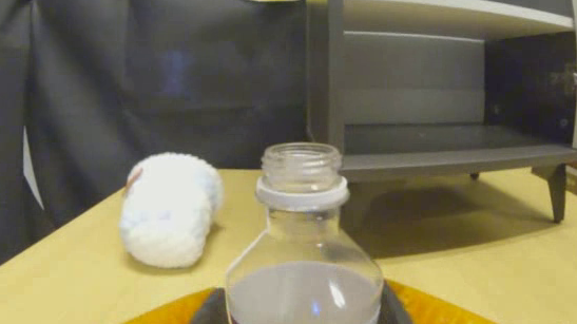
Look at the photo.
Q1. pixel (x=485, y=79) further than 94 cm from cam
Answer in JSON.
A1. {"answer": false}

Q2. For the log: distance between pixel (x=515, y=35) and pixel (x=354, y=169) (cm)? Answer in JSON.
A2. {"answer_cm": 44.8}

Q3. Estimate how far from the lens pixel (x=36, y=58) is. Report lengths in cm. Answer in JSON.
A3. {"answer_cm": 71.2}

Q4. Is pixel (x=108, y=263) at less than 50 cm from the camera? Answer in JSON.
A4. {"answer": true}

